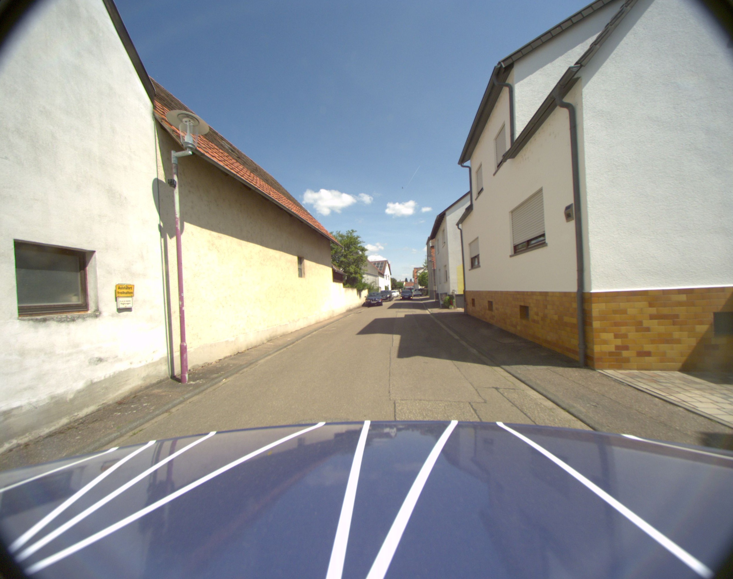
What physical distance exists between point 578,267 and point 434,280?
2808 cm

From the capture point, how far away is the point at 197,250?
5.95 meters

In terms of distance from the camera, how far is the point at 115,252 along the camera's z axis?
13.6 feet

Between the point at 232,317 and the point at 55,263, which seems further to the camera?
the point at 232,317

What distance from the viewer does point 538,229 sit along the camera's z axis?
19.9 ft

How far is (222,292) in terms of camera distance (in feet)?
21.9

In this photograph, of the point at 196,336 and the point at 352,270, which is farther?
the point at 352,270

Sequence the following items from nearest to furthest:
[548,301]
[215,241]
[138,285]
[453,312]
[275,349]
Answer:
1. [138,285]
2. [548,301]
3. [215,241]
4. [275,349]
5. [453,312]

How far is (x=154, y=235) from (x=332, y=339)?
19.3 feet

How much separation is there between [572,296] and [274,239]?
8811 millimetres

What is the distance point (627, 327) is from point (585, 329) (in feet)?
1.71

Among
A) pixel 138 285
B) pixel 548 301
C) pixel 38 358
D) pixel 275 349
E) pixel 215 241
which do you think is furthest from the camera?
pixel 275 349

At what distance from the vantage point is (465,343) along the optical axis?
25.0 feet

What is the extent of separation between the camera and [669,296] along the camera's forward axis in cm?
405

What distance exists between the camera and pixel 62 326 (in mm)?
3496

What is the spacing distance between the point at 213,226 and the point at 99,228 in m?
2.68

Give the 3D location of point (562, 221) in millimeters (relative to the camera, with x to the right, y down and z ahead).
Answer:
(3787, -1388, 5017)

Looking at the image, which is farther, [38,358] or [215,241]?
[215,241]

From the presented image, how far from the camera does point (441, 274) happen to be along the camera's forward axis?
2416 centimetres

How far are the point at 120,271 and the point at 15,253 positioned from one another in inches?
49.3

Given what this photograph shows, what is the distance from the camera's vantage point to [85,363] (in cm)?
362

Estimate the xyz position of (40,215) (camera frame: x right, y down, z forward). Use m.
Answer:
(-4.09, -0.96, 3.21)

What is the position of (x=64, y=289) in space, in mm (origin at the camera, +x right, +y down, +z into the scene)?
(-4307, -46, 3650)
